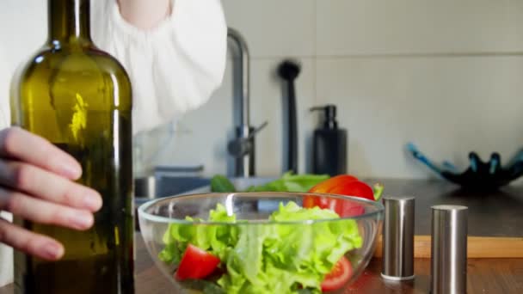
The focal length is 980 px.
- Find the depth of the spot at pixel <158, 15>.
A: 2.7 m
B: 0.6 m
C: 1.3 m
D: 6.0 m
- C
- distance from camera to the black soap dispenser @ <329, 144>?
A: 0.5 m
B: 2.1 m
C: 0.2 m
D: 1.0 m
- B
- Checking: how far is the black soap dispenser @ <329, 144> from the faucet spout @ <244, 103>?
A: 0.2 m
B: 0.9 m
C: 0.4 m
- A
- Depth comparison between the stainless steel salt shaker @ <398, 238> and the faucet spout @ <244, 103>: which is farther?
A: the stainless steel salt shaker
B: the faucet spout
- B
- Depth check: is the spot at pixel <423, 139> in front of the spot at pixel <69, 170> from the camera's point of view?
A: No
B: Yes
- A
